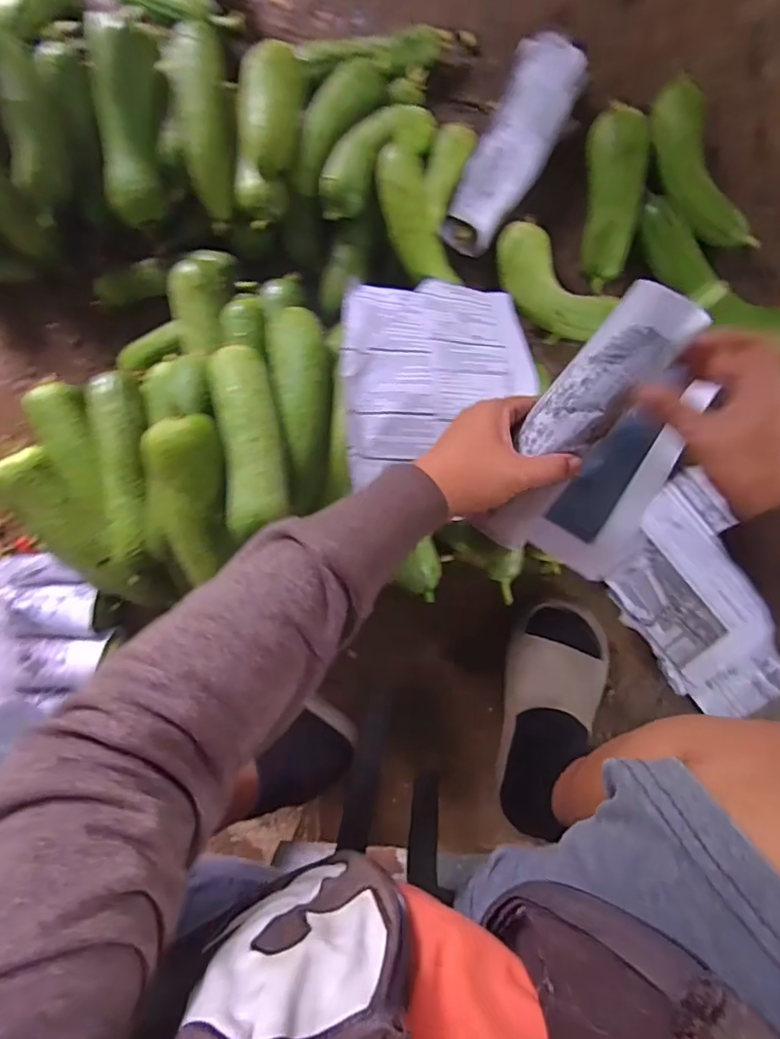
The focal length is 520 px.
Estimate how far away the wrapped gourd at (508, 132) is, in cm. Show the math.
Opposite edges: (565, 36), (464, 256)
True span ≈ 26.5 cm
Span in pixels = sqrt((565 - 464)^2 + (256 - 36)^2) = 242 px
Depth = focal length * true span / span in pixels = 520 * 26.5 / 242 = 56.9 cm
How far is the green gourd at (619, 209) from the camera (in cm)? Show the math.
Opposite edges: (615, 102), (602, 291)
True span ≈ 20.5 cm
Span in pixels = sqrt((615 - 602)^2 + (291 - 102)^2) = 189 px
Depth = focal length * true span / span in pixels = 520 * 20.5 / 189 = 56.4 cm
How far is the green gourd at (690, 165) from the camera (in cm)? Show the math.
Opposite edges: (670, 82), (733, 248)
True span ≈ 19.2 cm
Span in pixels = sqrt((733 - 670)^2 + (248 - 82)^2) = 178 px
Depth = focal length * true span / span in pixels = 520 * 19.2 / 178 = 56.1 cm
